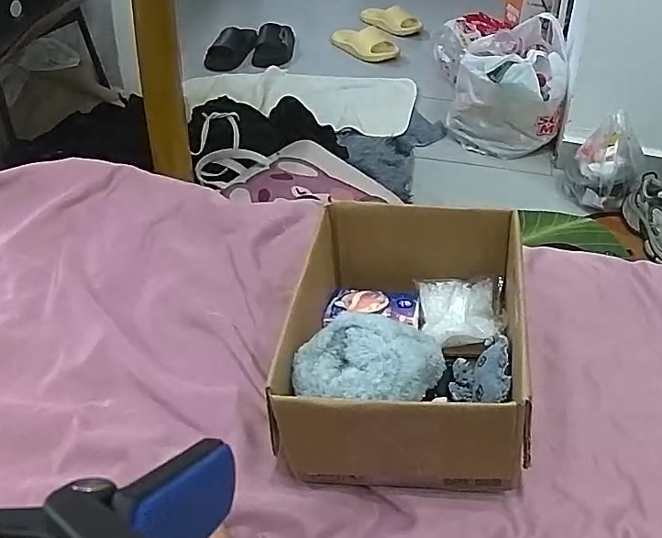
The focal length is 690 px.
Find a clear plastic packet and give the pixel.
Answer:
(463, 309)

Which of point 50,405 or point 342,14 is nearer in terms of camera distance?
point 50,405

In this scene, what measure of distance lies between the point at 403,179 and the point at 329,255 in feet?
3.231

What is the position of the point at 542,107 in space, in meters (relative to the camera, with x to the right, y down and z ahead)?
(0.467, -0.368, 1.457)

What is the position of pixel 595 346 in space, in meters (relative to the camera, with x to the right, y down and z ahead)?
(0.219, 0.065, 0.536)

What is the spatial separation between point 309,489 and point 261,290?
0.670ft

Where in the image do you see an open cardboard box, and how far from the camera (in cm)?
(401, 439), 39.5 cm

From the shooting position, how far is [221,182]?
134.4cm

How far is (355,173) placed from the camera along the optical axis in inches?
54.18

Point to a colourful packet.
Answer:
[373, 304]

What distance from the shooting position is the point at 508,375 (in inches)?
17.60

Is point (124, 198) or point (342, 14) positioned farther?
point (342, 14)

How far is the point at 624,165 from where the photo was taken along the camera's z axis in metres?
1.347

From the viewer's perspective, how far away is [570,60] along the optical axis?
1.460m

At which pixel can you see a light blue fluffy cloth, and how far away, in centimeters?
(367, 364), 41.7 centimeters

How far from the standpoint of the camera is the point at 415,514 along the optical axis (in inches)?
16.71

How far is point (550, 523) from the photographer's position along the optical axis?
0.414 meters

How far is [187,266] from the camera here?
2.033 ft

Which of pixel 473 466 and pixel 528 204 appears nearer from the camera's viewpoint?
pixel 473 466

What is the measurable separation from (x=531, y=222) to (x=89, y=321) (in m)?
1.050

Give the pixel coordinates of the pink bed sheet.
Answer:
(9, 313)

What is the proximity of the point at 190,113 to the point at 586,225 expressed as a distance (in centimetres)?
94.6
